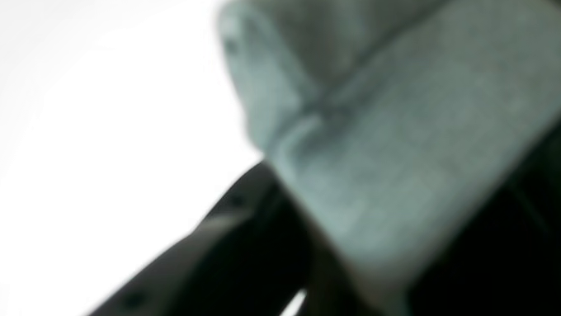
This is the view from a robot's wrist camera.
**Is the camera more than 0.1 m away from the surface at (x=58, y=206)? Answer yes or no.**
yes

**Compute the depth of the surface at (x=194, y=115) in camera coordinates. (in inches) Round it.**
Maybe 5 in.

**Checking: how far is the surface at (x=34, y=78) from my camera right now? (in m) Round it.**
It's 0.15 m away.

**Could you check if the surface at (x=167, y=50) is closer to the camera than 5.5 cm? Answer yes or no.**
no

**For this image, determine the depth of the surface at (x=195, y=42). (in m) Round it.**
The camera is 0.13 m from the surface at (x=195, y=42).

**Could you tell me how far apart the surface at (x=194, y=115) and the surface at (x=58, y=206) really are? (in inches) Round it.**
I'd say 2 in.

